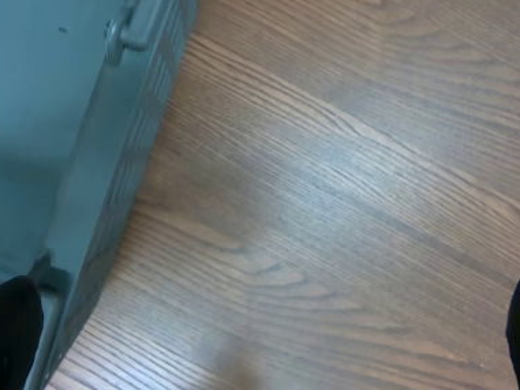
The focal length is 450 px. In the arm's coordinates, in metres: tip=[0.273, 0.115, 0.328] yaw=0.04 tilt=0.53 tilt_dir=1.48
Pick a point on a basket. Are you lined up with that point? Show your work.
Basket: pixel (12, 6)
Going straight down, the gripper lands at: (239, 203)
Offset right in the picture ≈ -0.216 m
Offset up in the picture ≈ 0.184 m
Picture right, in the arm's axes = (cos(yaw), sin(yaw)) = (cos(0.04), sin(0.04)) = (0.999, 0.040)
Picture up, in the arm's axes = (-sin(yaw), cos(yaw)) = (-0.040, 0.999)
Move = offset right × picture right + offset up × picture up = -0.216 × (0.999, 0.040) + 0.184 × (-0.040, 0.999) = (-0.223, 0.175) m
Target = tip + move = (0.273, 0.115) + (-0.223, 0.175) = (0.050, 0.290) m
Length of the move = √((-0.223)² + 0.175²) = 0.283 m
Lined up (within 0.02 m)? 0.283 ≥ 0.02, so no
